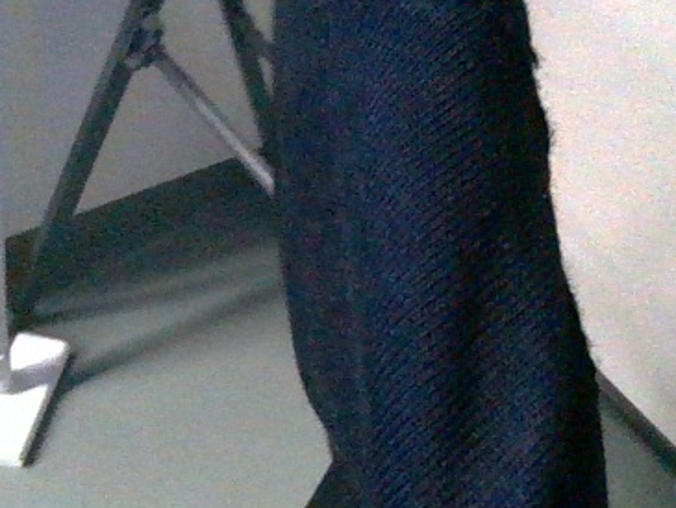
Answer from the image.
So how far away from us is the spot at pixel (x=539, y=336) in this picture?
2.5 in
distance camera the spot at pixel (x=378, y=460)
2.5 in
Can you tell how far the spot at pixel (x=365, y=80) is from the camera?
2.7 in
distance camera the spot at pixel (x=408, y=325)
2.5 in
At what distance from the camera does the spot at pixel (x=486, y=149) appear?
2.5 in
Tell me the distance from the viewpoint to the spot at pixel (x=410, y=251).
2.5 in
